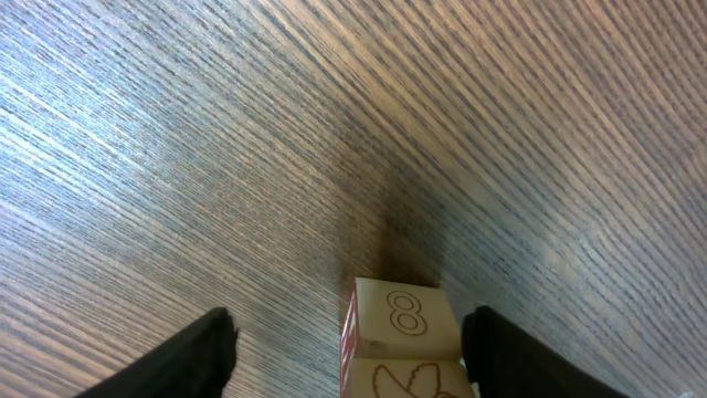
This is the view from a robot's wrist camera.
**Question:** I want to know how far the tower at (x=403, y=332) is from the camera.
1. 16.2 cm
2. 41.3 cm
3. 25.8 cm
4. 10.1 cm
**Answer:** 4

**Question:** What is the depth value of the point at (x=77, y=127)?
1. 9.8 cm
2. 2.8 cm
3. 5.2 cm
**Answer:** 1

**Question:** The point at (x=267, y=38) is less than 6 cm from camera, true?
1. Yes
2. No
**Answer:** 2

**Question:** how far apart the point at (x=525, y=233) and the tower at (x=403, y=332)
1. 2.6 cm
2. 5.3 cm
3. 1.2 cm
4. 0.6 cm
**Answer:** 2

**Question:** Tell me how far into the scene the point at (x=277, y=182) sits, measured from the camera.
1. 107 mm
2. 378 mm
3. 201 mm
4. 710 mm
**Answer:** 1

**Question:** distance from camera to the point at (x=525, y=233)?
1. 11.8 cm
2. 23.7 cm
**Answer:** 1

